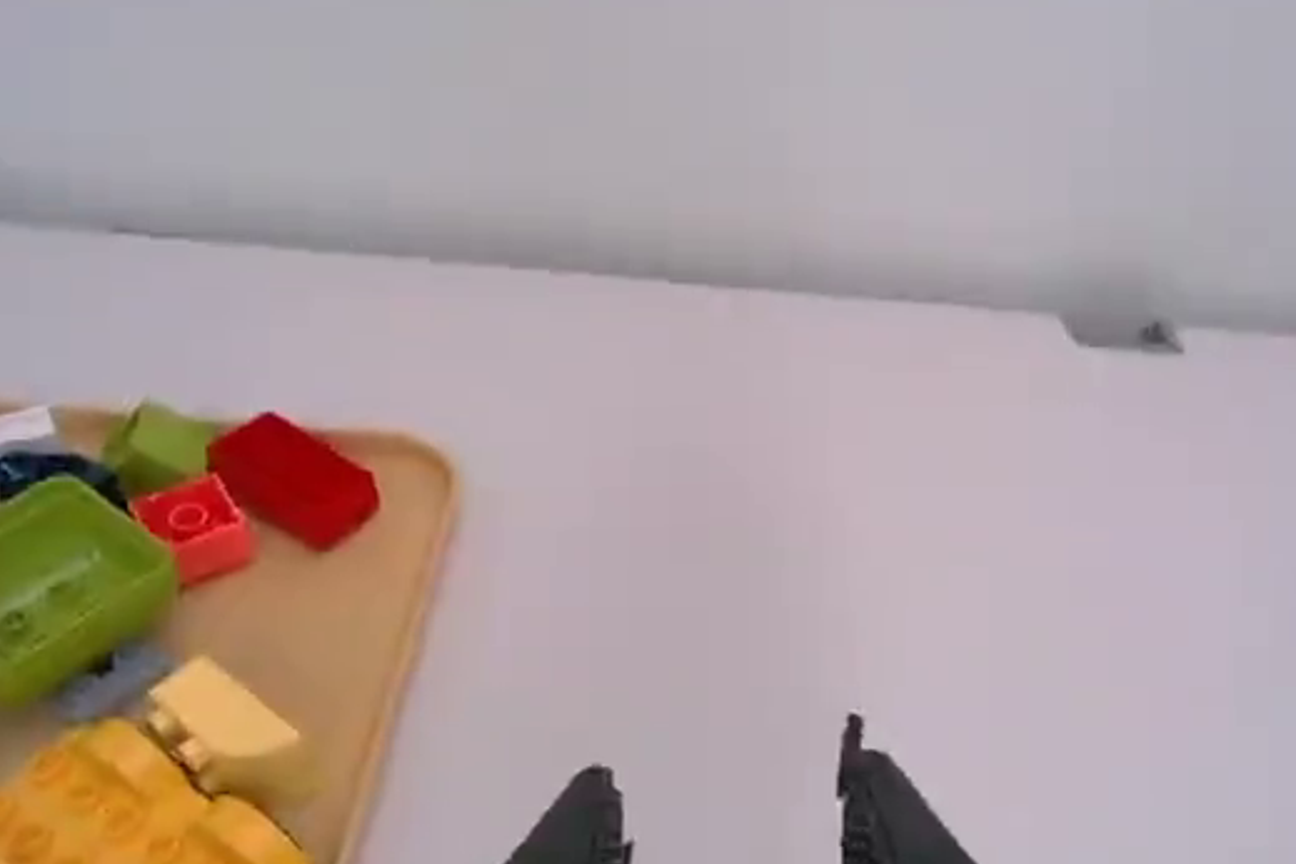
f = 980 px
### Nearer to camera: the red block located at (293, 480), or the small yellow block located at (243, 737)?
The small yellow block

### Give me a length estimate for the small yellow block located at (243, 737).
5.6cm

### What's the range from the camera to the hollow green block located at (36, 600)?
30.7cm

